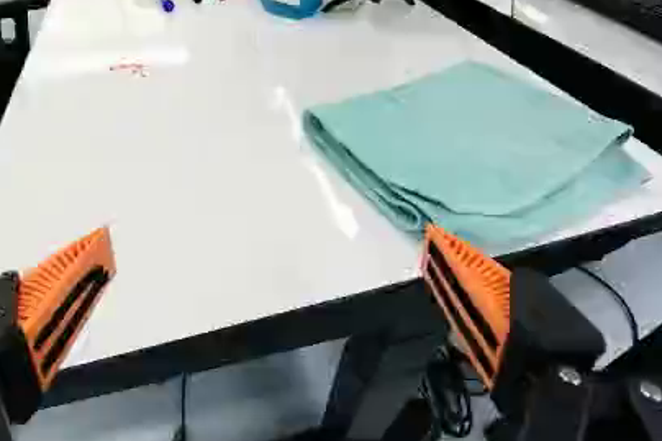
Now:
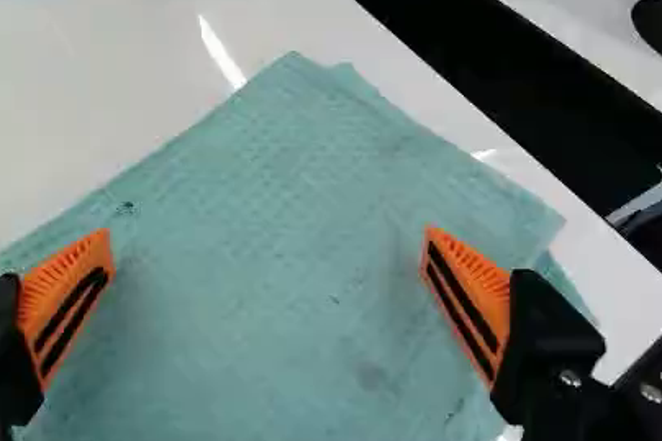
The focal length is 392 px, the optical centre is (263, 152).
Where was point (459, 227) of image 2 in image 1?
[571, 137]
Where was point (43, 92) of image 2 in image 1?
[327, 64]
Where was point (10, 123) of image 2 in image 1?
[313, 72]
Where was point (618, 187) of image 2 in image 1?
out of view
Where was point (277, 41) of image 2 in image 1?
[455, 63]
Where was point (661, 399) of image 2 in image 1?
on the gripper
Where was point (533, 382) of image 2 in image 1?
on the gripper
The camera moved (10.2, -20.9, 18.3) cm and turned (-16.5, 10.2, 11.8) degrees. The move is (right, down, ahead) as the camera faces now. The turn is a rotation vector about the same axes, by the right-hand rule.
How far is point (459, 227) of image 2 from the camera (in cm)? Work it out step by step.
Match in image 1: (571, 137)
Lens distortion: small
With the camera's turn undone = (571, 137) rotated by (16.5, -10.2, -11.8) degrees = (468, -26)
Disparity in y = -26 - 227 = -253 px
Pixels from centre = -26 - 152 = -178 px
Depth = (focal length * move down - pixels from centre * move ahead) / disparity = (392 * (-20.9) - (-178) * 18.3) / (-253) = (-8192.8 - (-3257.4)) / (-253) = -4935.4 / (-253) = 19.5 cm
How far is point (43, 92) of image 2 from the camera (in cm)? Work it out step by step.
Match in image 1: (327, 64)
Lens distortion: small
With the camera's turn undone = (327, 64) rotated by (16.5, -10.2, -11.8) degrees = (226, -70)
Disparity in x = 226 - 43 = 183 px
Pixels from centre = 226 - 263 = -37 px
Depth = (focal length * move right - pixels from centre * move ahead) / disparity = (392 * 10.2 - (-37) * 18.3) / 183 = (3998.4 - (-677.1)) / 183 = 4675.5 / 183 = 25.5 cm
